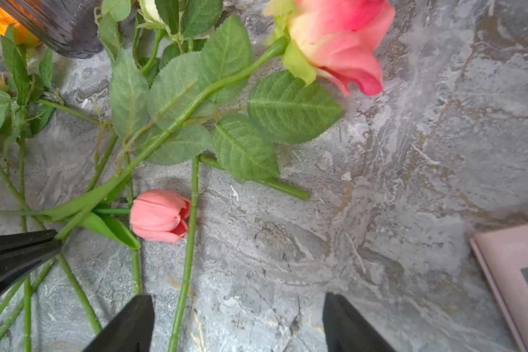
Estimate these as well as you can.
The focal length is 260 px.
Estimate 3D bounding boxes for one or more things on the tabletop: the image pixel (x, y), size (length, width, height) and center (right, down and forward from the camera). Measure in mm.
- pink tulip: [156, 215]; [35, 33, 34]; [-75, 29, 198] mm

